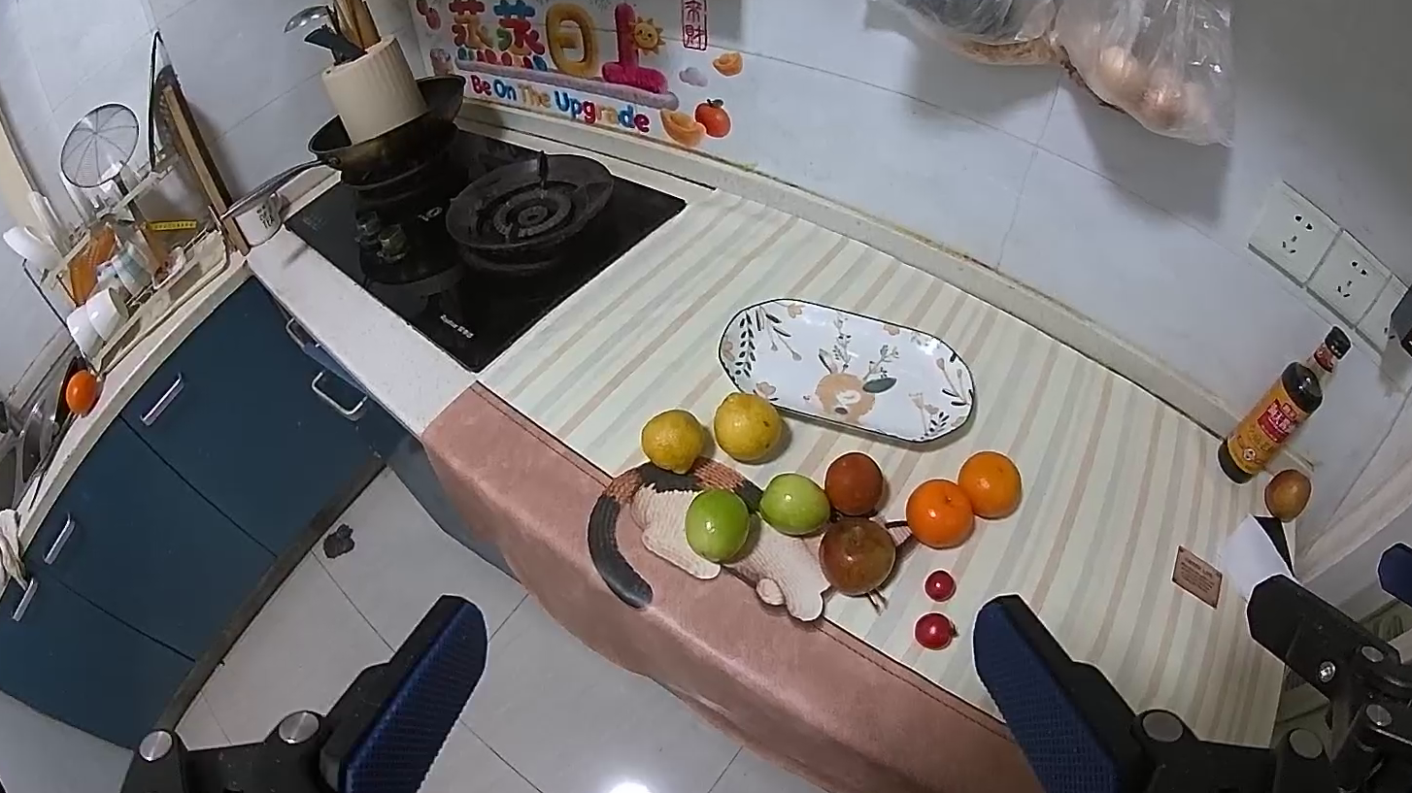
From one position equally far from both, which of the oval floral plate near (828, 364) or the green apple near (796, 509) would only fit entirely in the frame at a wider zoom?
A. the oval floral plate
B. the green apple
A
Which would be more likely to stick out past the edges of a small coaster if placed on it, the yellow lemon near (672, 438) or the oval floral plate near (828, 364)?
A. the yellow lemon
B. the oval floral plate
B
